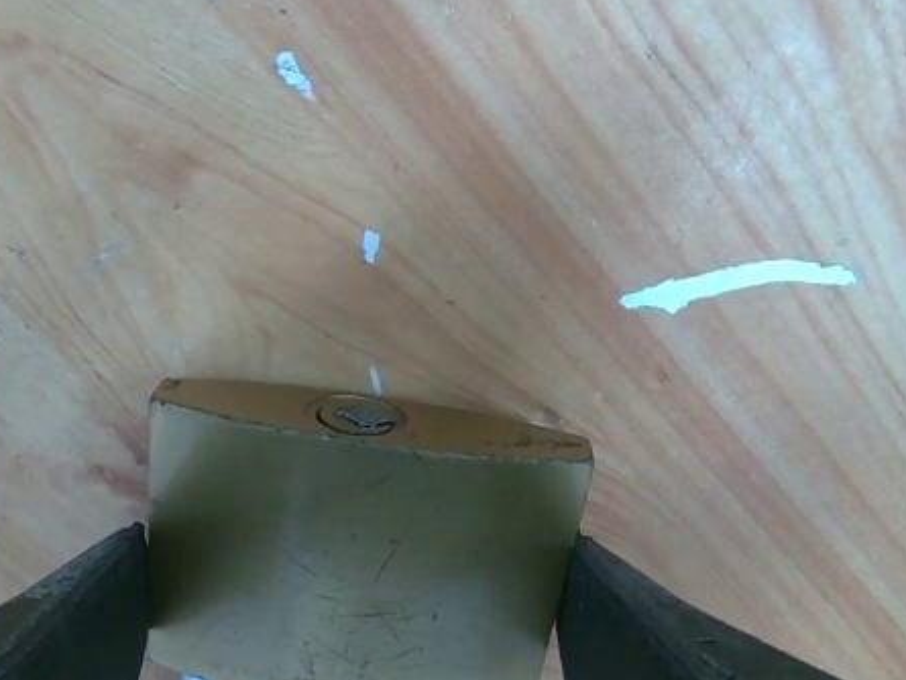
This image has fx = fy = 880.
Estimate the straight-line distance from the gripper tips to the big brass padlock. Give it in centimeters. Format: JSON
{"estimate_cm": 2.2}

